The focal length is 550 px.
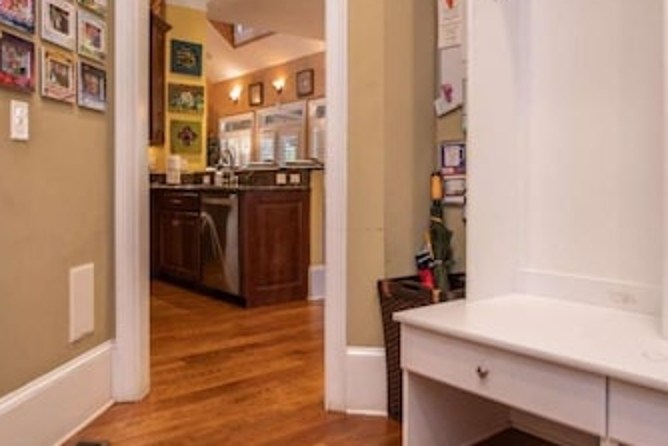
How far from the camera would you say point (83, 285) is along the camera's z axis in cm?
215

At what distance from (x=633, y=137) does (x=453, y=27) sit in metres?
0.88

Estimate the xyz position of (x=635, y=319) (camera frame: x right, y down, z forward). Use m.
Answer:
(0.89, 0.28, 1.64)

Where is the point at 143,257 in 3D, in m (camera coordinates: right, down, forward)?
(-0.82, 0.14, 2.38)

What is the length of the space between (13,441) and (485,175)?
1767mm

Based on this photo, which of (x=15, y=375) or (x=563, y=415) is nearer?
(x=563, y=415)

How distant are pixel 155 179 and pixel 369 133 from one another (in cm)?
401

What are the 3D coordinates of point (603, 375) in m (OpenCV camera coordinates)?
(0.63, 0.35, 1.31)

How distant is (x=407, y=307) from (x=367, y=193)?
0.48 m

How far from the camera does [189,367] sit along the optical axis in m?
2.82

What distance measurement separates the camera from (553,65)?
1.88 meters

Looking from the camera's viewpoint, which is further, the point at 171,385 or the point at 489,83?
the point at 171,385

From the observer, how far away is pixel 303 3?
5.84m

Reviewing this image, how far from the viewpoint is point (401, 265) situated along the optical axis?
2290 mm

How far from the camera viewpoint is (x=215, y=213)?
4402 mm

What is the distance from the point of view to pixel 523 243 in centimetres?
197

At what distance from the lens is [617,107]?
1.73m

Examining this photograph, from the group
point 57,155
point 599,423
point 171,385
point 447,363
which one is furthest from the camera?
point 171,385

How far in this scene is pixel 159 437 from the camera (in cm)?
207

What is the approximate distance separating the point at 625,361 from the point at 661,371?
0.08 m

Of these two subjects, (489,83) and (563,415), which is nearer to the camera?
(563,415)

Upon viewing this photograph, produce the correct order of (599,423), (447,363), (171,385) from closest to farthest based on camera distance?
(599,423) < (447,363) < (171,385)

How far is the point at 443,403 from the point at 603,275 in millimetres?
686
